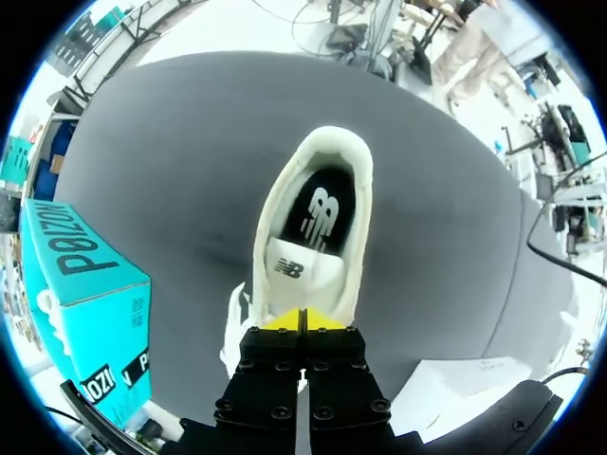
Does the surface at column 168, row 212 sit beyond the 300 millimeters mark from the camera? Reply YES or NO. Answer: NO
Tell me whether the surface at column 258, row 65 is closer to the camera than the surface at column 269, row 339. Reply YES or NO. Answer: NO
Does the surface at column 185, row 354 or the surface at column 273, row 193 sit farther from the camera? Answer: the surface at column 185, row 354
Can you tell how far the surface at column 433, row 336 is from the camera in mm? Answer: 217 millimeters
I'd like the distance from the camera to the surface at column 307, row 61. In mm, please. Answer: 229 millimeters
